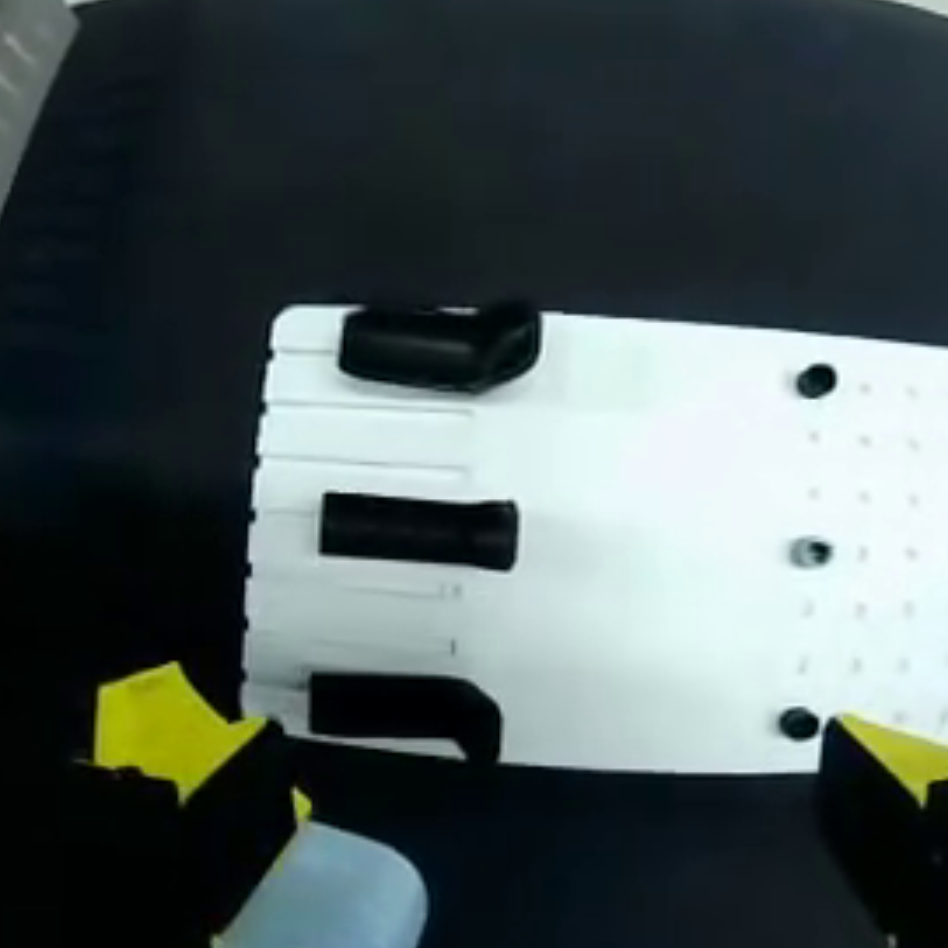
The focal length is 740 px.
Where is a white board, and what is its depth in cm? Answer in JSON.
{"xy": [652, 529], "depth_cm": 25.0}
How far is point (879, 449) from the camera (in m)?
0.253
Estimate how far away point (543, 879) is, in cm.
23.7
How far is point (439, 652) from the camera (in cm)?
24.5
